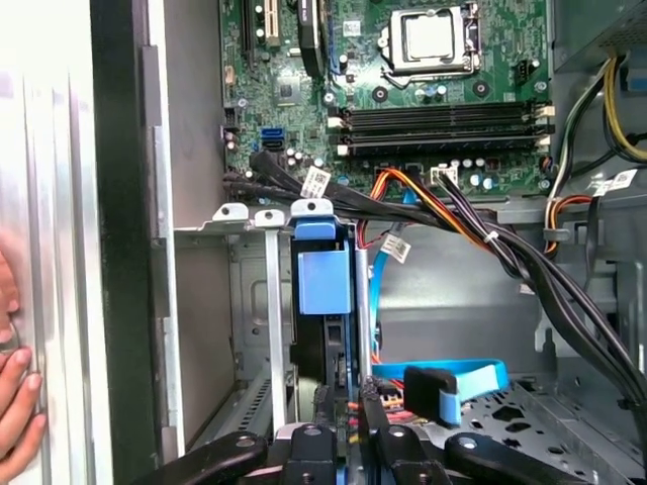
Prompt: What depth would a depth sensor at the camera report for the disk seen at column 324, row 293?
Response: 16.7 centimetres.

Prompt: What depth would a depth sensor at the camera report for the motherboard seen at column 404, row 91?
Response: 30.1 centimetres.

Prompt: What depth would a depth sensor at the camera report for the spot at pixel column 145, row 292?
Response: 15.4 centimetres.

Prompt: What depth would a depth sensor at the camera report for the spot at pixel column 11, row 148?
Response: 33.8 centimetres.

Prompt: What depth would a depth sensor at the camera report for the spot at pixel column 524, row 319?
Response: 31.8 centimetres.

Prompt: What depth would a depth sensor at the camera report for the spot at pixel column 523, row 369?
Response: 31.9 centimetres.

